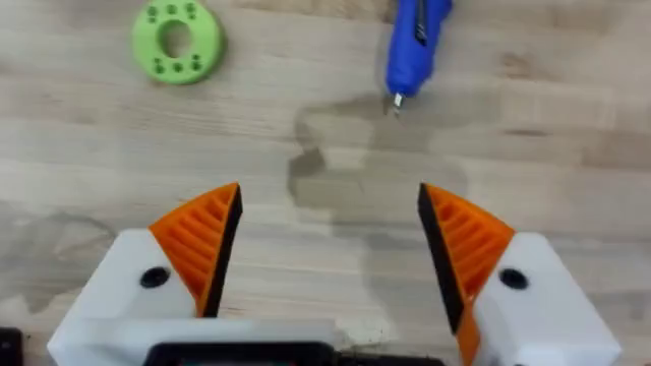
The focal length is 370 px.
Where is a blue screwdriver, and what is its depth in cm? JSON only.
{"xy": [421, 14], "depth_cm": 35.7}
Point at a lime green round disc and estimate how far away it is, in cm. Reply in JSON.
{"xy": [184, 69], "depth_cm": 38.2}
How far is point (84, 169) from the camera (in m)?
0.41
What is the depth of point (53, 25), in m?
0.40
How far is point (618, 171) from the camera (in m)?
0.42
